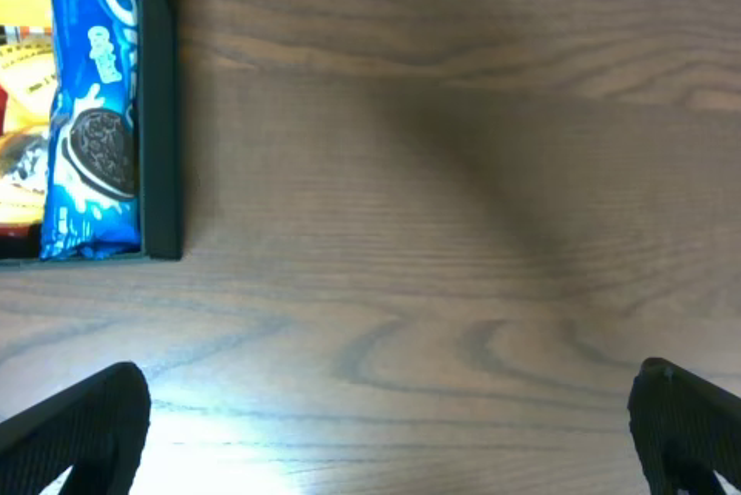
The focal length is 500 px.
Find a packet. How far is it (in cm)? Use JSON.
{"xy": [90, 230], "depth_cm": 23.9}
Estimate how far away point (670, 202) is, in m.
0.417
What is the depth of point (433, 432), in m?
0.358
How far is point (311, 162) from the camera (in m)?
0.365
